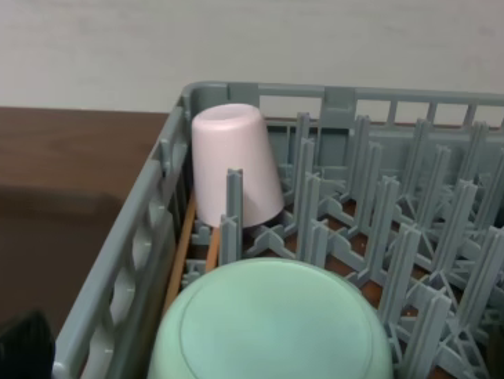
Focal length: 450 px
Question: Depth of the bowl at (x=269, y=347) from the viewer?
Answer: roughly 0.175 m

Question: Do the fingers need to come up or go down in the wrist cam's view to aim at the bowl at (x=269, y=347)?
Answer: down

